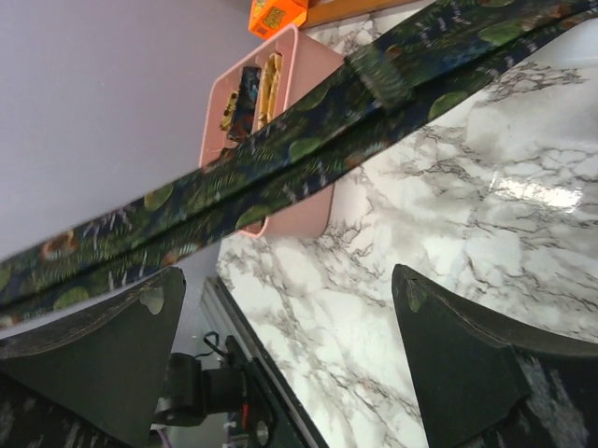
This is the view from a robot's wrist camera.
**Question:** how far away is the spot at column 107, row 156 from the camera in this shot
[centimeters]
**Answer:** around 63.0 cm

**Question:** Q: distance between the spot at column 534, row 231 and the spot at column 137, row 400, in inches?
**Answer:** around 9.5 in

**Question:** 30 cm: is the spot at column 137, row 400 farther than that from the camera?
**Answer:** no

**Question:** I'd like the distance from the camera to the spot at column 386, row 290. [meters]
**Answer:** around 0.342 m

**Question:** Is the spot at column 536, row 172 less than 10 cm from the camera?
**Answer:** no

